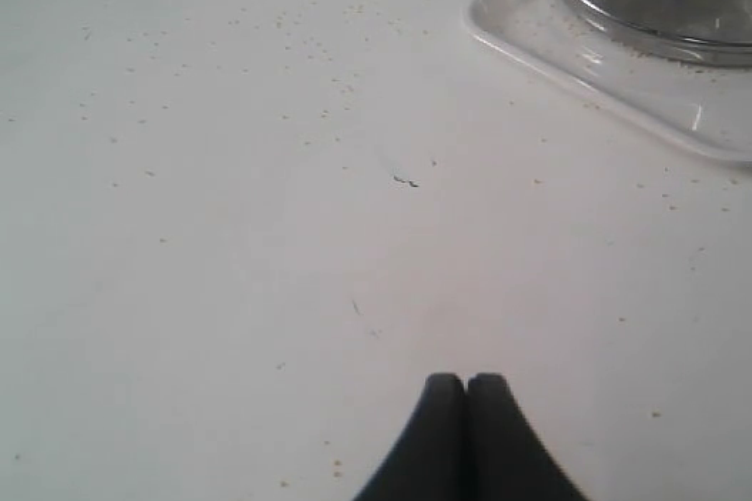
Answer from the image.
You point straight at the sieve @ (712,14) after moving 11 centimeters to the right and 5 centimeters up.
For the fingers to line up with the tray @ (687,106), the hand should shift 10 centimeters to the right.
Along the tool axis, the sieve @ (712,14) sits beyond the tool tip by 23 centimeters.
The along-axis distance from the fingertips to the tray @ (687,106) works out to 22 centimeters.
